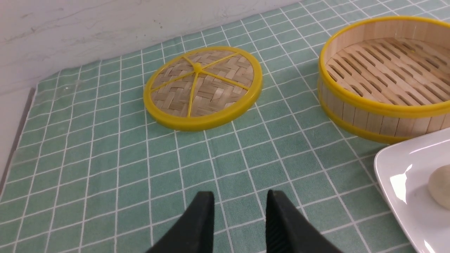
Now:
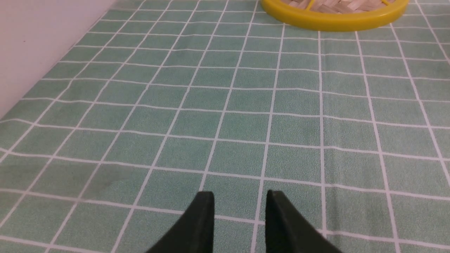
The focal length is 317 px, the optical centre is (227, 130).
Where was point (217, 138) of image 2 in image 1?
out of view
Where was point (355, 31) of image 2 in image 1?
[231, 121]
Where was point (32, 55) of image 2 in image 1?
out of view
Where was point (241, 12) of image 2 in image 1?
[135, 129]
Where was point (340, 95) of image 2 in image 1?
[236, 199]
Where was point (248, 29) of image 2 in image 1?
[147, 148]
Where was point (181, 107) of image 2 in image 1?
out of view
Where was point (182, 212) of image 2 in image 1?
out of view
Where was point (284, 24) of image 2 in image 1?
[175, 132]
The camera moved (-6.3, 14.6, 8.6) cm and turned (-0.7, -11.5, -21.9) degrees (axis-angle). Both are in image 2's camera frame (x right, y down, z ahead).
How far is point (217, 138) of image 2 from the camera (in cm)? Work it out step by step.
Match in image 1: out of view, so can't triangulate
Depth by eye ≈ 31.7 cm
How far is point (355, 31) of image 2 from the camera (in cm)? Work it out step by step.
Match in image 1: (231, 121)
Lens distortion: small
Without the rotation = (231, 121) rotated by (0.7, 11.5, 21.9) degrees = (298, 131)
Disparity in y = 131 - 31 = 100 px
Pixels from centre = 131 - 130 = 1 px
Depth = (focal length * move down - pixels from centre * move ahead) / disparity = (317 * 14.6 - 1 * 8.6) / 100 = (4628.2 - 8.6) / 100 = 4619.6 / 100 = 46.2 cm
